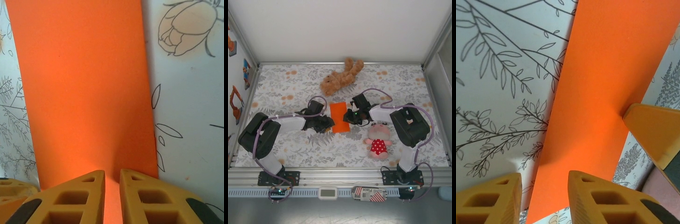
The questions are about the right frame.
Prompt: The paper at (613, 84) is the target. How far do I shift sideways and vertically to align (cm)?
Response: right 4.2 cm / up 3.9 cm

Prompt: how much further forward from the fingertips to the paper at (613, 84)
Answer in cm.
Response: 4.1 cm

